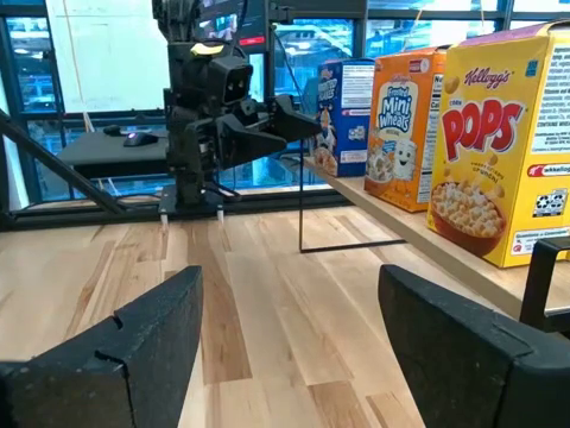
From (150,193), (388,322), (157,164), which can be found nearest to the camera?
(388,322)

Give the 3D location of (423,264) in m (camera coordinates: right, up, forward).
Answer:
(0.196, -0.072, 0.563)

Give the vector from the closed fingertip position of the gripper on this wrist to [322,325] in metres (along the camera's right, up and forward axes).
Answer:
(0.037, -0.102, 0.312)

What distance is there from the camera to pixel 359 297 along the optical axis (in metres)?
0.48

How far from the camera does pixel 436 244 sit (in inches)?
10.25

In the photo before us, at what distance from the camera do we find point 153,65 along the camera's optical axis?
2995 mm

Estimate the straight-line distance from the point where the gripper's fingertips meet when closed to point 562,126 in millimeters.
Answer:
167

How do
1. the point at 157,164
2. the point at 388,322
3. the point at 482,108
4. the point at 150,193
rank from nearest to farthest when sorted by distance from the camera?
the point at 388,322 → the point at 482,108 → the point at 150,193 → the point at 157,164

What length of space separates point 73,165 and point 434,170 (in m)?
1.01

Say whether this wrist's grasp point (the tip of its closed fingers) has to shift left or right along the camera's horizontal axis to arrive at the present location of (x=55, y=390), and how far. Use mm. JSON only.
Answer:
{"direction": "left", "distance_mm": 28}

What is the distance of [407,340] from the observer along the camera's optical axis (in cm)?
9.0

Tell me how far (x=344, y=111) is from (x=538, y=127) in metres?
0.24

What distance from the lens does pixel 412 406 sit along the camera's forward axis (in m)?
0.32

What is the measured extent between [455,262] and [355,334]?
0.19 m

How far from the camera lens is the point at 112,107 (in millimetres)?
3040

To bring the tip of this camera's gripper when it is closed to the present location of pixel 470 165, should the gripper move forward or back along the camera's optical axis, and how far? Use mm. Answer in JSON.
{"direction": "forward", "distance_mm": 129}

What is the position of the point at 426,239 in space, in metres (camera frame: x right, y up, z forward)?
(0.096, -0.017, 0.270)

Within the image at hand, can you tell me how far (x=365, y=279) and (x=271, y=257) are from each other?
144 mm

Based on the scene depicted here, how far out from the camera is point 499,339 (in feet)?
0.22

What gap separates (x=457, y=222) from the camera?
0.26 meters

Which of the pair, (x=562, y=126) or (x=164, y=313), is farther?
(x=562, y=126)

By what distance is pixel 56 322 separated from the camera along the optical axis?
0.41 meters

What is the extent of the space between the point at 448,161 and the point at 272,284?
0.995ft

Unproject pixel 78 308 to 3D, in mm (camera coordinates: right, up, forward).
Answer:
(-247, -113, 443)

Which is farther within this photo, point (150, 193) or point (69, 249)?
point (150, 193)

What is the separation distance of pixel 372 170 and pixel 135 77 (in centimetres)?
311.4

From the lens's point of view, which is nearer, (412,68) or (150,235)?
(412,68)
